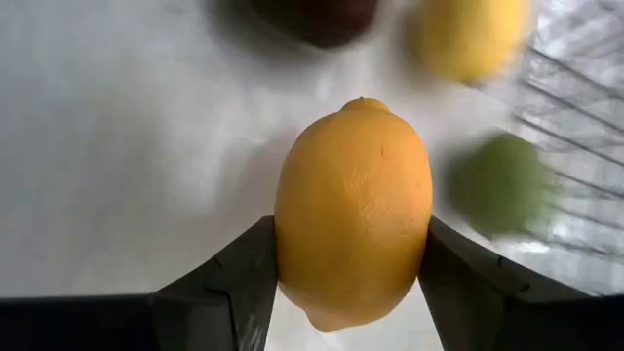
Who's closer to the camera, the yellow lemon at (353, 209) or the spot at pixel (585, 170)?
The yellow lemon at (353, 209).

Who's closer to the camera, the spot at pixel (365, 293) or the spot at pixel (55, 146)?
The spot at pixel (365, 293).

Who's closer to the camera, the spot at pixel (487, 180) or the spot at pixel (526, 49)?
The spot at pixel (487, 180).

Who's closer to the camera, the spot at pixel (176, 79) or the spot at pixel (277, 270)?
The spot at pixel (277, 270).

Can you estimate how far the spot at pixel (176, 79) is from the yellow lemon at (353, 209)? (in millimeters) A rough figure will do.
Roughly 117 mm.

